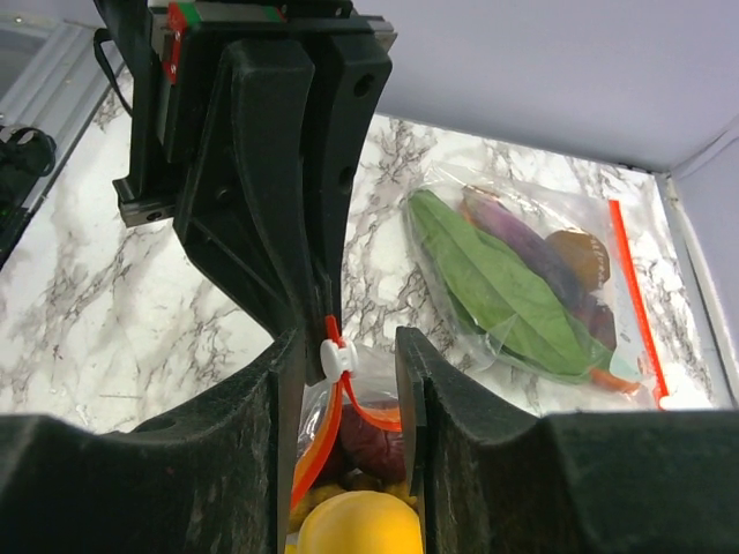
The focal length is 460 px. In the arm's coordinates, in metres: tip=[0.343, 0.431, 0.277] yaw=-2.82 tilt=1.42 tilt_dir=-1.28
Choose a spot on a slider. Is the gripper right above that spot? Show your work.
Slider: at (336, 360)
Going straight down, the gripper lands at: (341, 357)
Error right in the image ~ -0.002 m
Error up in the image ~ -0.002 m
Image right, in the arm's axes = (cos(yaw), sin(yaw)) = (cos(-2.82), sin(-2.82)) = (-0.949, -0.316)
Image up, in the arm's axes = (-sin(yaw), cos(yaw)) = (0.316, -0.949)
Move = error right * image right + error up * image up = -0.002 * (-0.949, -0.316) + (-0.002) * (0.316, -0.949) = (0.001, 0.003) m
Target = tip + move = (0.343, 0.431) + (0.001, 0.003) = (0.344, 0.434) m
Length of the move = sqrt(0.001**2 + 0.003**2) = 0.003 m
Lined up (within 0.02 m)? 0.003 < 0.02, so yes
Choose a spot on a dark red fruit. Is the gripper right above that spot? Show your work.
Dark red fruit: at (380, 444)
Going straight down, the gripper lands at: (341, 357)
Error right in the image ~ 0.055 m
Error up in the image ~ 0.003 m
Image right, in the arm's axes = (cos(yaw), sin(yaw)) = (cos(-2.82), sin(-2.82)) = (-0.949, -0.316)
Image up, in the arm's axes = (-sin(yaw), cos(yaw)) = (0.316, -0.949)
Move = error right * image right + error up * image up = 0.055 * (-0.949, -0.316) + 0.003 * (0.316, -0.949) = (-0.051, -0.020) m
Target = tip + move = (0.343, 0.431) + (-0.051, -0.020) = (0.292, 0.411) m
Length of the move = sqrt((-0.051)**2 + (-0.020)**2) = 0.055 m
Lined up (within 0.02 m)? 0.055 >= 0.02, so no
